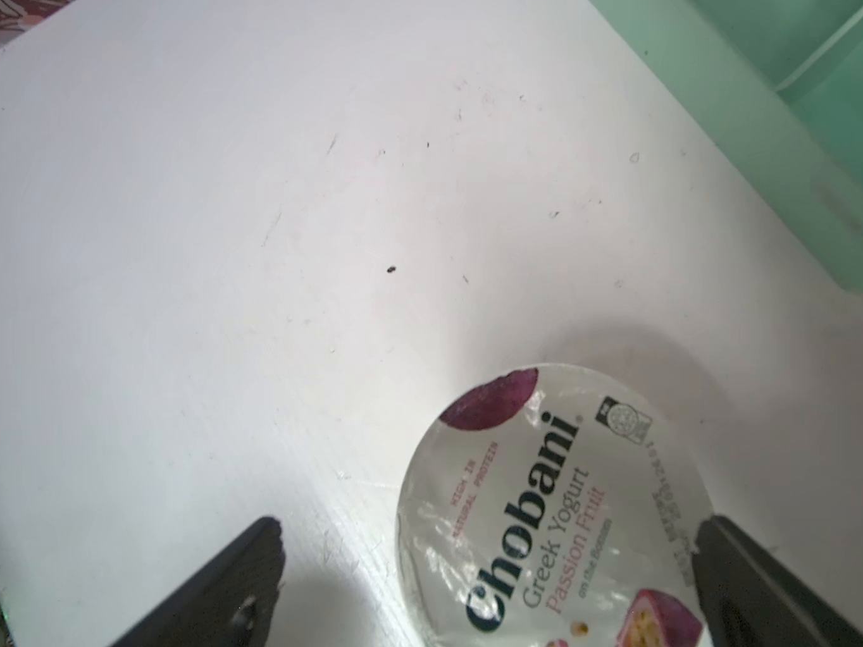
### Which side would I find the Chobani cup near column 556, row 502 on relative to my fingers, left or right?
right

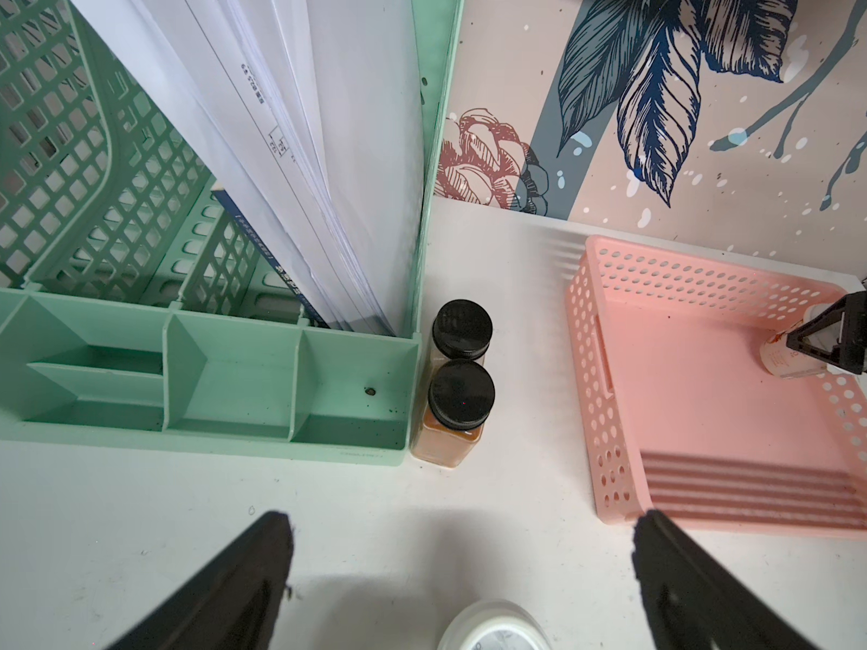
### Which side would I find the basket near column 717, row 443 on relative to my fingers, left or right?
right

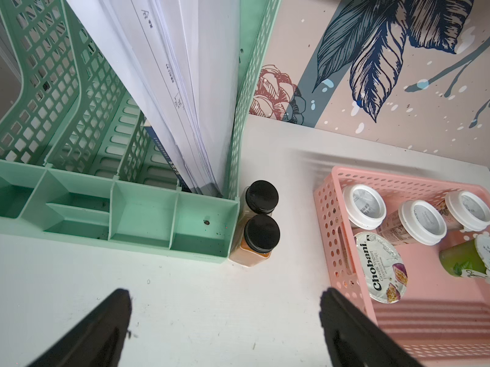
### Which side would I find the lid near column 386, row 274 on relative to my fingers, left or right?
right

